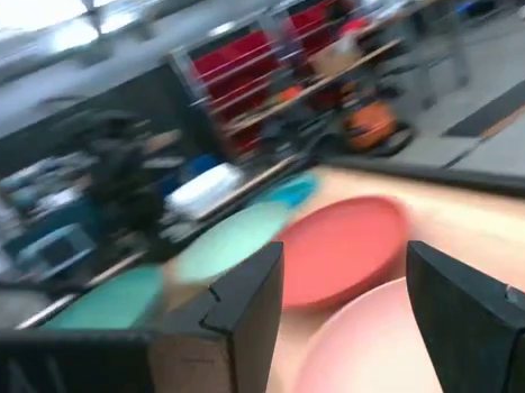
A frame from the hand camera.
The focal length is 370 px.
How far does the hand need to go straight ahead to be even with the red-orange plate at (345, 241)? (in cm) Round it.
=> Around 30 cm
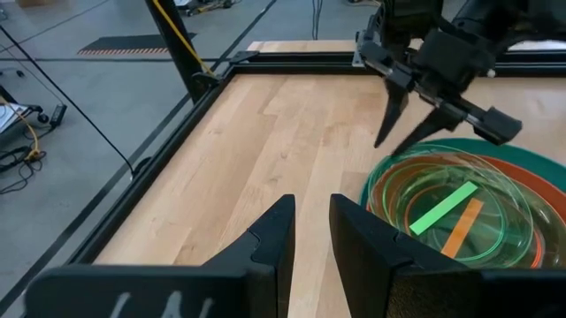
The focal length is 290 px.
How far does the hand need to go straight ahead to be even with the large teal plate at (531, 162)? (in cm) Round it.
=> Around 22 cm
